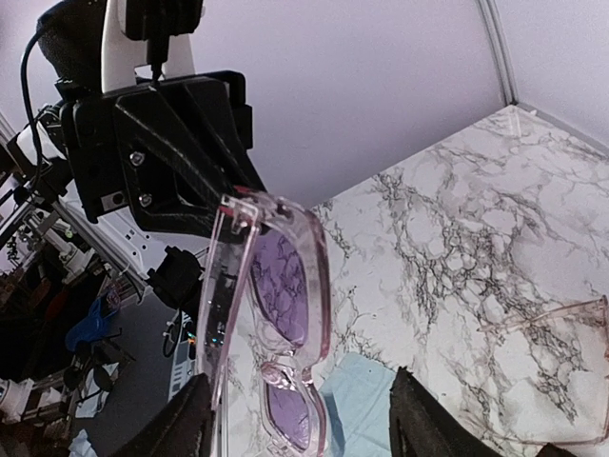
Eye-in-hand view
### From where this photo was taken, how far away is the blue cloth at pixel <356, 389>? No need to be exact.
I'd say 14 inches.

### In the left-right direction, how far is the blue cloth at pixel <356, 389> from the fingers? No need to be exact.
Approximately 3 inches right.

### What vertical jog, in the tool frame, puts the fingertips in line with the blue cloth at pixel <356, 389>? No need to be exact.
It's 9 inches down in the gripper's frame.

